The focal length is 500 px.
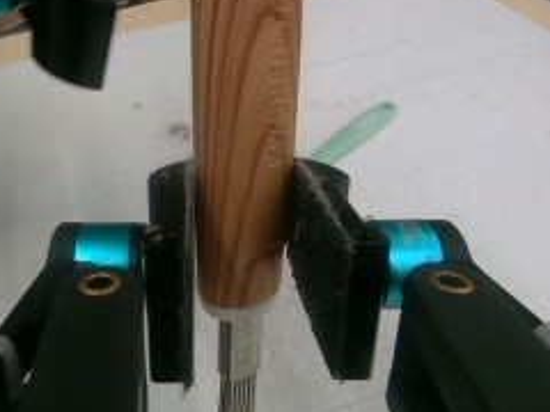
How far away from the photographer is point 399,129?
1.239 feet

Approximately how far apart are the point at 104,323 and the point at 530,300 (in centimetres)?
27.5

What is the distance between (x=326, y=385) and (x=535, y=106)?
0.889 feet

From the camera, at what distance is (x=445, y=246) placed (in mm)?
79

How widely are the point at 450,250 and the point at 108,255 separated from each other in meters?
0.050

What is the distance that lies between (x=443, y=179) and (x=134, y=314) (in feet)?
1.025

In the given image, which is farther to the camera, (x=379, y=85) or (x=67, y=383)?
(x=379, y=85)

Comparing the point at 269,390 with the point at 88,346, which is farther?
the point at 269,390

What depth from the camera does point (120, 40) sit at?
473 millimetres

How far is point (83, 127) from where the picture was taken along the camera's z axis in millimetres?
381

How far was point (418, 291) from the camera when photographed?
6.9 centimetres

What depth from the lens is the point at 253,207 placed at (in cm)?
8.7

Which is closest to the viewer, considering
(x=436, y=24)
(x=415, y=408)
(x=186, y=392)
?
(x=415, y=408)

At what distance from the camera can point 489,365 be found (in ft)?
0.187

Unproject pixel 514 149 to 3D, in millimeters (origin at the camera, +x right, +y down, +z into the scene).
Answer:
(158, -39, 362)

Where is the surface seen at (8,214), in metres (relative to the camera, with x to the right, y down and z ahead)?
(-0.183, 0.006, 0.318)

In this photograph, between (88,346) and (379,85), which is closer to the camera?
(88,346)

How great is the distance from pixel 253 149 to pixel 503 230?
26.8cm

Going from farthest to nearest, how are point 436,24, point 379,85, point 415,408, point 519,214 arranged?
point 436,24 > point 379,85 > point 519,214 > point 415,408

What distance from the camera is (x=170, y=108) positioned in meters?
0.396

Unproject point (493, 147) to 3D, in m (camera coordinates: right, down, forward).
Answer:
(0.146, -0.040, 0.364)

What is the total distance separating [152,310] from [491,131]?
35.3 cm

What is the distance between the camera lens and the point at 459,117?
387 millimetres
